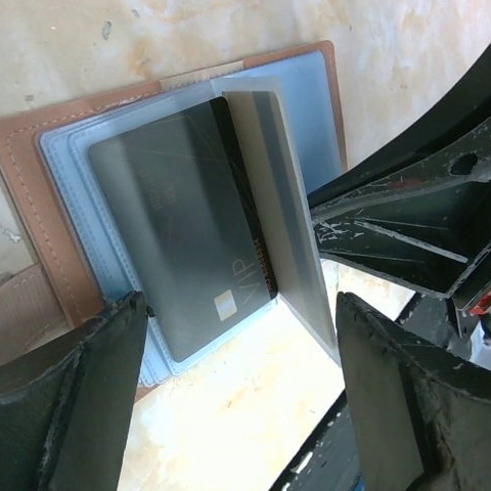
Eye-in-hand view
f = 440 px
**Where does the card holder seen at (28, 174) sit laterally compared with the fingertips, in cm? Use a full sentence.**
Seen from the wrist camera, the card holder seen at (28, 174) is offset from the fingertips by 6.2 cm to the left.

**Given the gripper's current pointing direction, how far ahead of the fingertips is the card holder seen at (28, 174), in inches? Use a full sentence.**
In the gripper's forward direction, the gap from the tips to the card holder seen at (28, 174) measures 0.7 in.

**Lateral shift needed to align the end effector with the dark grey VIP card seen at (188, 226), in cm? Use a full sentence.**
Measured left/right from the fingertips, the dark grey VIP card seen at (188, 226) sits 1.9 cm to the left.

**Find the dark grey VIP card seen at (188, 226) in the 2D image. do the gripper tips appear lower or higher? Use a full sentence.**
In the 2D image, the gripper tips appear lower than the dark grey VIP card seen at (188, 226).

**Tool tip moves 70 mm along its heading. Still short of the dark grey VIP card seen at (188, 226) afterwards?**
No.

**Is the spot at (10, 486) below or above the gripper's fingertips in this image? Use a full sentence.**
The spot at (10, 486) appears below the gripper's fingertips in the image.

